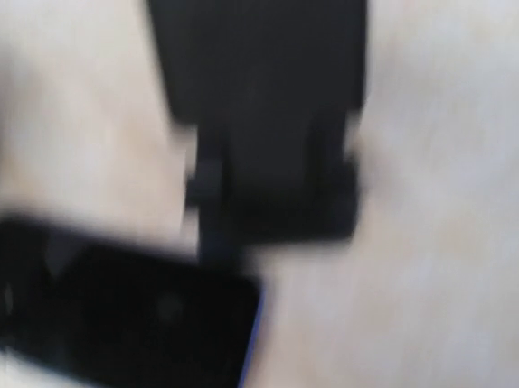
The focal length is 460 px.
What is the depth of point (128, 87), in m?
0.236
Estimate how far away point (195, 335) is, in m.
0.185
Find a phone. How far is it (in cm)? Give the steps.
Location: (154, 328)
Edge pixels: (90, 382), (132, 246)
Apparent span = √((132 - 90)² + (382 - 246)²) = 142 px
Physical span ≈ 6.2 cm
Distance from the camera = focal length · physical span / apparent span = 460 · 6.2 / 142 = 20.1 cm
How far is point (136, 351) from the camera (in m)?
0.187
